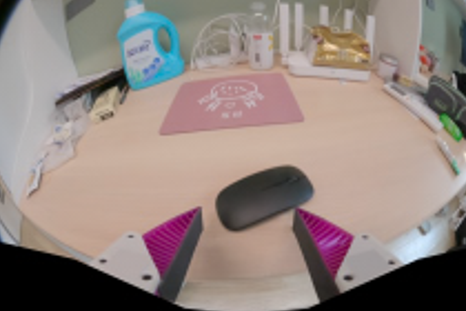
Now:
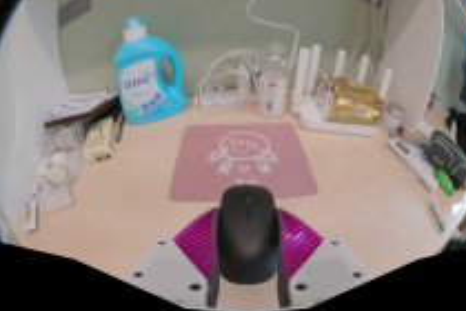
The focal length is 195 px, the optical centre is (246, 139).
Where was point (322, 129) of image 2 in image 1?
[311, 75]
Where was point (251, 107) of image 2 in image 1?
[244, 64]
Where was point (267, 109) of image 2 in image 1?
[256, 61]
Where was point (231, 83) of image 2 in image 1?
[225, 47]
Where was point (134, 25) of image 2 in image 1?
[133, 4]
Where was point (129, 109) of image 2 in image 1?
[132, 75]
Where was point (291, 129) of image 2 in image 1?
[280, 77]
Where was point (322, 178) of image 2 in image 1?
[309, 110]
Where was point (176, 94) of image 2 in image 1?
[174, 58]
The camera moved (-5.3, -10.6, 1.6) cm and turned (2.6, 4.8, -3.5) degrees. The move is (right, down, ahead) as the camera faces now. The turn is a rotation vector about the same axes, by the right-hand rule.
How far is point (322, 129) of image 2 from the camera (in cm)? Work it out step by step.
In image 1: (311, 75)
Lens distortion: too large to triangulate
Estimated depth ≈ 44.8 cm
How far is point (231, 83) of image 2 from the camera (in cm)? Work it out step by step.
In image 1: (225, 47)
Lens distortion: too large to triangulate
Estimated depth ≈ 55.8 cm
